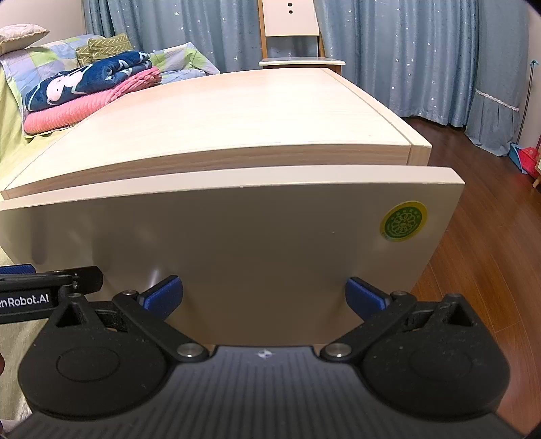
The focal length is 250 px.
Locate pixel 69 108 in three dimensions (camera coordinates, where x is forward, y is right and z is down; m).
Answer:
(0.592, -0.669, -0.375)

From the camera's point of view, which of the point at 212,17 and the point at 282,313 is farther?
the point at 212,17

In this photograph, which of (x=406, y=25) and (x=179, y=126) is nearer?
(x=179, y=126)

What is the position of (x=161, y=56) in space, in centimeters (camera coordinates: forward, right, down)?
(116.2, -62.3, -96.4)

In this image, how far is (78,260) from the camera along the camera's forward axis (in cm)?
12.5

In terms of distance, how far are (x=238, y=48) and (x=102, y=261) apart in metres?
1.553

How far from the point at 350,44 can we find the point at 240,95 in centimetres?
150.7

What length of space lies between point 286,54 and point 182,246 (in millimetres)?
1594

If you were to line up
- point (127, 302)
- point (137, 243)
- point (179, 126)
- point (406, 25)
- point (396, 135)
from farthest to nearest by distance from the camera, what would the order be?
point (406, 25), point (179, 126), point (396, 135), point (137, 243), point (127, 302)

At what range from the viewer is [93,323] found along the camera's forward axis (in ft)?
0.202

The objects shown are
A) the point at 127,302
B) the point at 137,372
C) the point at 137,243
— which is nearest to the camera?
the point at 137,372

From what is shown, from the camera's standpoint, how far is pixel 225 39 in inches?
47.89

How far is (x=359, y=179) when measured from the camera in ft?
0.304

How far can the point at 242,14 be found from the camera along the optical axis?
1.127m

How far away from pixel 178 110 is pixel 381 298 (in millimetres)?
228

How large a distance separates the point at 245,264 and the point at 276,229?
0.088 feet

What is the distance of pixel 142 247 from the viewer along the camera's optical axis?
116 mm

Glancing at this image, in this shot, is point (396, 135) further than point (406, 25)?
No

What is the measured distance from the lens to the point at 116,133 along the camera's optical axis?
0.628 ft

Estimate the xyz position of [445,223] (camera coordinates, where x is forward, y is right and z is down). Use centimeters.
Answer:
(10.4, 8.9, 0.2)

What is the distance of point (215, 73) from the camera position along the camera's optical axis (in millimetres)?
1253

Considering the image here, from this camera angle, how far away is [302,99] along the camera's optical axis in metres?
0.204

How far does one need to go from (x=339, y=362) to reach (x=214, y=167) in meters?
0.119
